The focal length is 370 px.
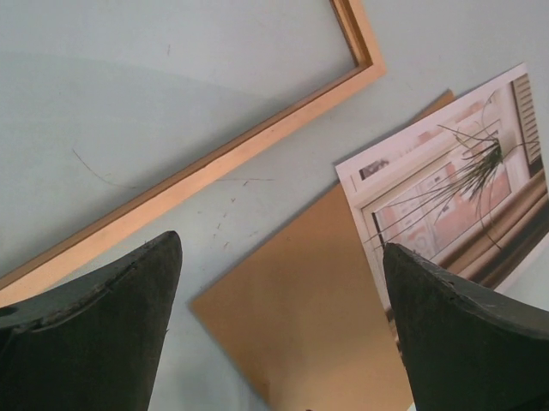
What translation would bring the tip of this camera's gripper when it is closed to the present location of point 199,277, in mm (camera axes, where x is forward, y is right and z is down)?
(175, -68, 45)

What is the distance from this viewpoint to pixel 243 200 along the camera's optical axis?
339 millimetres

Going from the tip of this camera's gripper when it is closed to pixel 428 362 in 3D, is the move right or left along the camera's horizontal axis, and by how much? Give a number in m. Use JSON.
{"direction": "right", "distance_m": 0.041}

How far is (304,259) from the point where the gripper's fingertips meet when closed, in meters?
0.230

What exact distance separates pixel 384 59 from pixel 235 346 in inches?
13.51

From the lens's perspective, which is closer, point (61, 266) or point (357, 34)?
point (61, 266)

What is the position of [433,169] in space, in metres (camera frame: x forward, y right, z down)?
(0.459, 0.201, -0.045)

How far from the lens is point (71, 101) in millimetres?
270

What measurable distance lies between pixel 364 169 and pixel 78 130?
0.905ft

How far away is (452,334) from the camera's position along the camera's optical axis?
0.287 feet

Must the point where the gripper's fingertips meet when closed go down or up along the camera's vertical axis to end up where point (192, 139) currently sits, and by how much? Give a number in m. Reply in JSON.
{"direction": "up", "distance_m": 0.074}

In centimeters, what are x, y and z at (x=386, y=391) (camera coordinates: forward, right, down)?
(44.8, 13.9, 23.0)

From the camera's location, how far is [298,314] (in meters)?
0.376

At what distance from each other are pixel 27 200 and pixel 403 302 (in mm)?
260

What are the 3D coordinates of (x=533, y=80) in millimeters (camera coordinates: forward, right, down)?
(554, 400, -193)

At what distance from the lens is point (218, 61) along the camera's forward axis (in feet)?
1.048

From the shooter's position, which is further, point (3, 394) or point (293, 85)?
point (293, 85)

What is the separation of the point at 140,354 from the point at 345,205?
12.23 inches

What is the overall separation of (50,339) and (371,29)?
42.2 cm

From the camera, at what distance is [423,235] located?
18.06 inches

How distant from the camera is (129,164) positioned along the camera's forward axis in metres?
0.292

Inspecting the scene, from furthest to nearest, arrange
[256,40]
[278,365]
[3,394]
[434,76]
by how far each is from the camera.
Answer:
[434,76], [278,365], [256,40], [3,394]

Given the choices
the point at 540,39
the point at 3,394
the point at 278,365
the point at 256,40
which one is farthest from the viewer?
the point at 540,39

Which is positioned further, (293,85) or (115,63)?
(293,85)

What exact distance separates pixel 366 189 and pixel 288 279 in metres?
0.133

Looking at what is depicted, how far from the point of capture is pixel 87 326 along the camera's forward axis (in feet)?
0.268

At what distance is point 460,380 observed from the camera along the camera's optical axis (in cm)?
8.3
